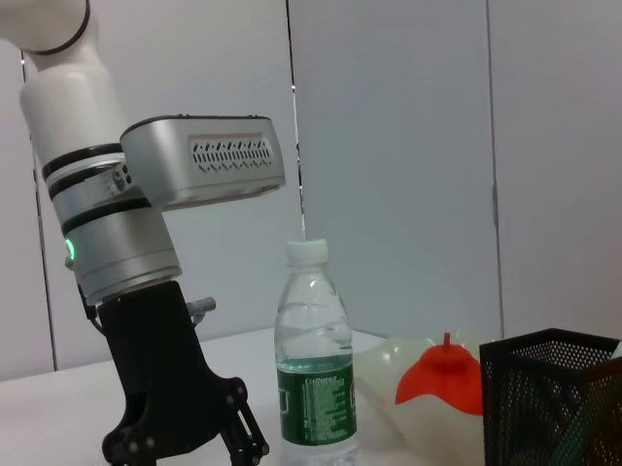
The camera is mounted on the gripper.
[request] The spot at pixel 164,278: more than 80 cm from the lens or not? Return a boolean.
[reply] false
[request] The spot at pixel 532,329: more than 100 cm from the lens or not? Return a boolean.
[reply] false
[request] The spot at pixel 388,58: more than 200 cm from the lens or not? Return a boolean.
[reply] false
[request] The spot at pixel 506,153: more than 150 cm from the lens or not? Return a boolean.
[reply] false
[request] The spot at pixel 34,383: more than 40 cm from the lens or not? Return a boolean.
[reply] true
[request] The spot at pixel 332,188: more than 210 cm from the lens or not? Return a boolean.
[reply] false
